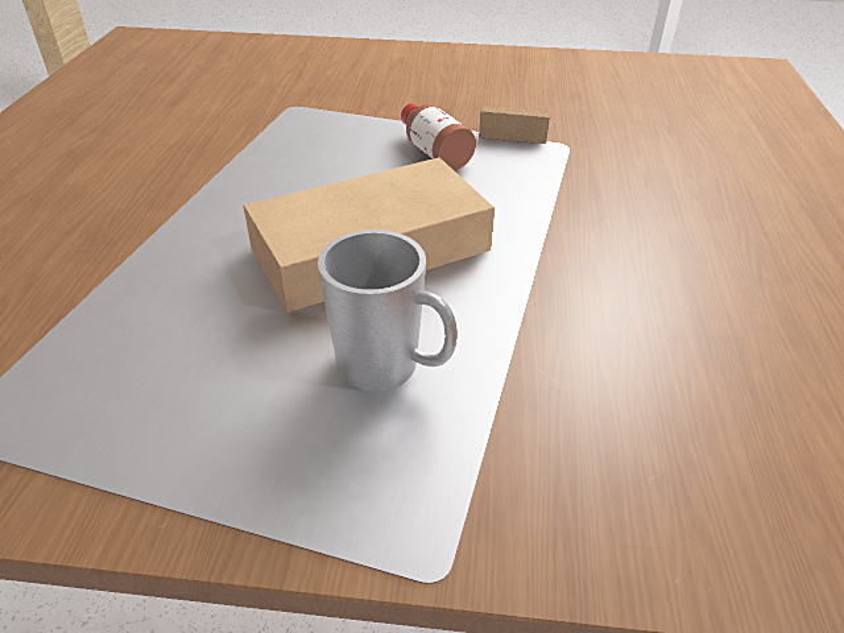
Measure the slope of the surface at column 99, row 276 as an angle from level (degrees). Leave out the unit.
3
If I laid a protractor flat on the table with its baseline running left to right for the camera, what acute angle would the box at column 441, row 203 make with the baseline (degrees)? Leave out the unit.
27
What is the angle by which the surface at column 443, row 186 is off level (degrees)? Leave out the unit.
0
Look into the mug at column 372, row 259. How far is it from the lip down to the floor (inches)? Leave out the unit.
4.1
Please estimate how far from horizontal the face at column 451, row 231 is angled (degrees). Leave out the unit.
90
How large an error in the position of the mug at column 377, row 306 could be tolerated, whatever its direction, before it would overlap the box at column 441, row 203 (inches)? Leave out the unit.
2.3
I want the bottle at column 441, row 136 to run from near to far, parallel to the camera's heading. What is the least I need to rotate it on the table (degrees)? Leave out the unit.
31
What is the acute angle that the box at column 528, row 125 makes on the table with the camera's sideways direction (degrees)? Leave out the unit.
10
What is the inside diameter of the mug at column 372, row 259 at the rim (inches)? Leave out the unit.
2.8
